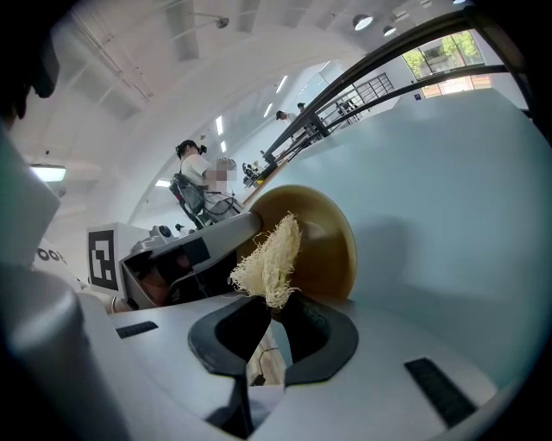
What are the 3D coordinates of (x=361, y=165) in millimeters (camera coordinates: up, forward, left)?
(130, 262, -199)

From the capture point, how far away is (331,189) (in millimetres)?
294

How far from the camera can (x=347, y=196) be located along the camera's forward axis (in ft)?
0.763

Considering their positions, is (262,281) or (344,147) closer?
(262,281)

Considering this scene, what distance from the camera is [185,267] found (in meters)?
0.097

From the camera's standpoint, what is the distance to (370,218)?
16.1 cm

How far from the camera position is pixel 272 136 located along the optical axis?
5051 mm

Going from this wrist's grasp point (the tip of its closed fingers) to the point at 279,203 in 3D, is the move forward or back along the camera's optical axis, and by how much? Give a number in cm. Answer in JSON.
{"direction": "forward", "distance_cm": 3.2}

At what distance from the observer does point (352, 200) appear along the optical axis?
0.705 ft

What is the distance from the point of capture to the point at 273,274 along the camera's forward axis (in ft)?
0.296

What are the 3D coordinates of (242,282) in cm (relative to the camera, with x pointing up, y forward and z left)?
(-4.7, 9.4, 2.7)

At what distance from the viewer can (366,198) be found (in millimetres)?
191

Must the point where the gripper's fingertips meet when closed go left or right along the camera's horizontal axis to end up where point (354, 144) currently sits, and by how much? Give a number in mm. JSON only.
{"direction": "right", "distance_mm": 274}

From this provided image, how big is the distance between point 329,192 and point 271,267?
0.259 meters

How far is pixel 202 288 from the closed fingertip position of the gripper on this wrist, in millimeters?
74

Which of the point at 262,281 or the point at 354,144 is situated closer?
the point at 262,281

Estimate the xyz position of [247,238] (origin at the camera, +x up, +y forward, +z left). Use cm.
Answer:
(-1.7, 12.7, 2.9)

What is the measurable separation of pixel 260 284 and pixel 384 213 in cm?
17.7

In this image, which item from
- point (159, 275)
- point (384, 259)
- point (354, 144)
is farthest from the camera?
point (354, 144)

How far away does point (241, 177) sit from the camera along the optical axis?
5.162 meters

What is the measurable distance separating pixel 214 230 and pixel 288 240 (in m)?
0.067

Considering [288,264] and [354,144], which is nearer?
[288,264]

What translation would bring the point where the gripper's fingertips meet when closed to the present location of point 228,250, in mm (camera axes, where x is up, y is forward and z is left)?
(26, 7, 38)

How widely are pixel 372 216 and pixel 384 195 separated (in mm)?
44

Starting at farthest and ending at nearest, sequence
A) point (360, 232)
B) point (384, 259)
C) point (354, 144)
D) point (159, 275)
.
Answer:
1. point (354, 144)
2. point (360, 232)
3. point (384, 259)
4. point (159, 275)

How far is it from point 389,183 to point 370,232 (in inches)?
3.98

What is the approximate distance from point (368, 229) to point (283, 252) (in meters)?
0.131
